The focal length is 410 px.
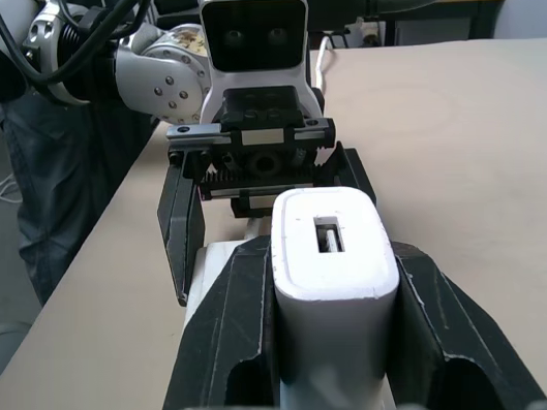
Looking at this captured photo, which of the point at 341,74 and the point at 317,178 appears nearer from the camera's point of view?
the point at 317,178

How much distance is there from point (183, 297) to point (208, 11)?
0.102m

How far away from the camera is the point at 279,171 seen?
188 millimetres

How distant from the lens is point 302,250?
0.074 meters

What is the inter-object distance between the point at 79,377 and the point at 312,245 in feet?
0.443

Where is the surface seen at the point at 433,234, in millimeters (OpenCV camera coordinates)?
(89, 17, 221)

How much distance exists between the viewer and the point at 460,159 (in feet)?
0.966

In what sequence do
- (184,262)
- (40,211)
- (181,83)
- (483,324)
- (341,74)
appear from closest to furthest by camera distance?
(483,324), (184,262), (181,83), (341,74), (40,211)

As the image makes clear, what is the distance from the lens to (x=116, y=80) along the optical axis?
0.914 ft

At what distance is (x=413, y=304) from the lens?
0.066m

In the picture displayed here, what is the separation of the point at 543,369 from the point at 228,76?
17.4 centimetres

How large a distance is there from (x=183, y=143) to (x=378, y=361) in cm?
12.7

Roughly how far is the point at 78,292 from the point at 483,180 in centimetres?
25.4

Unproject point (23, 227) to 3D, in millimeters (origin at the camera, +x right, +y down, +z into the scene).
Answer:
(-517, 47, 859)

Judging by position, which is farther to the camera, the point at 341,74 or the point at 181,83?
the point at 341,74

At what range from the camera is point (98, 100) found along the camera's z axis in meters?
0.294

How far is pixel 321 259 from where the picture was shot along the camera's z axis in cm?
7.2

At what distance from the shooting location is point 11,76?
27.1 centimetres

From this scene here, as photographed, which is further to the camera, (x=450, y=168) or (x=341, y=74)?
(x=341, y=74)

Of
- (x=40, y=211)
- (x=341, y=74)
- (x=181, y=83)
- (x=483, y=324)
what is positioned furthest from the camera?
(x=40, y=211)

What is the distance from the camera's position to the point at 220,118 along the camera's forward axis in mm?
175

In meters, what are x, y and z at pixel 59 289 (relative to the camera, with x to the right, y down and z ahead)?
(-0.105, 0.042, 0.204)
